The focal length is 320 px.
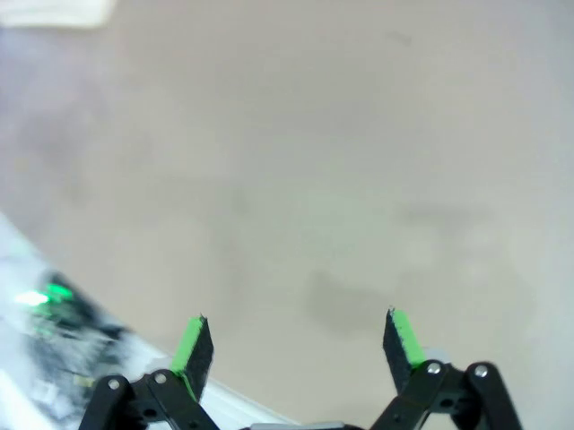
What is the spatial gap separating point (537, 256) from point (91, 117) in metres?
0.521

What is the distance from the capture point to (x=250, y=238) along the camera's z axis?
313 millimetres

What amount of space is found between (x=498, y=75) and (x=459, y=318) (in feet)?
0.767

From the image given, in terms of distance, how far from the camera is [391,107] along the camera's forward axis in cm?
27.2

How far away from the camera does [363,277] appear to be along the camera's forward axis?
289 millimetres

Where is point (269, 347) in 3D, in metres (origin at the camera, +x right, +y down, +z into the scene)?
(-0.018, 0.128, 0.318)

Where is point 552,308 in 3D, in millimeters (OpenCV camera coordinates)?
(263, 86, 241)

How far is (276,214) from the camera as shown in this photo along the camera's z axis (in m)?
0.304

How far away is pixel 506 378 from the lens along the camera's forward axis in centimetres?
25.6

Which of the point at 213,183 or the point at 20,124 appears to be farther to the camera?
the point at 20,124

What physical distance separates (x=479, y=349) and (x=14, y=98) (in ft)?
2.439

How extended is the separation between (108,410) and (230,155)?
0.262 meters

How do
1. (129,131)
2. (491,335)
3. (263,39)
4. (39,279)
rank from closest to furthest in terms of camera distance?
(491,335) → (263,39) → (129,131) → (39,279)

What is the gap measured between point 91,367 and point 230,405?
0.988 ft

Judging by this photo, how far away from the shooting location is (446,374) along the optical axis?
0.092 metres

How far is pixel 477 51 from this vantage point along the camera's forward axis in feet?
0.810

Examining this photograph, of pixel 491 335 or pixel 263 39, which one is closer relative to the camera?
pixel 491 335

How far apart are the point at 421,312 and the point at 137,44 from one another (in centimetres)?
42.7

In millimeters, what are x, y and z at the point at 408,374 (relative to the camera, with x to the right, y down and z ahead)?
(42, 53, 100)

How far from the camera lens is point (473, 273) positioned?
0.862 ft

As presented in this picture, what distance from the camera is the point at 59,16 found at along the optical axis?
0.351 meters

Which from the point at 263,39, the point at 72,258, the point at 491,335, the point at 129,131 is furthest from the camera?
the point at 72,258

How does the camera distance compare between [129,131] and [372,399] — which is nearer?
[372,399]
